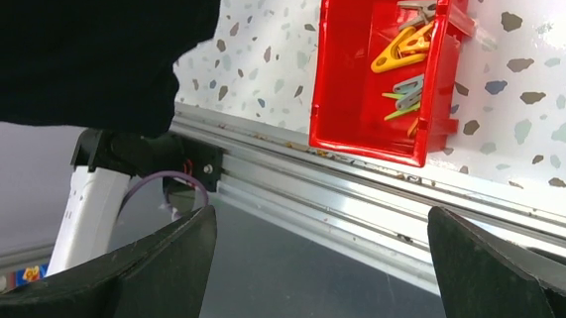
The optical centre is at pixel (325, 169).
Q1. Provide the 3D position vector of the yellow clip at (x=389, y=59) in the camera's frame, axes x right, y up, z backward, in cm.
A1. (6.4, 10.9, -38.9)

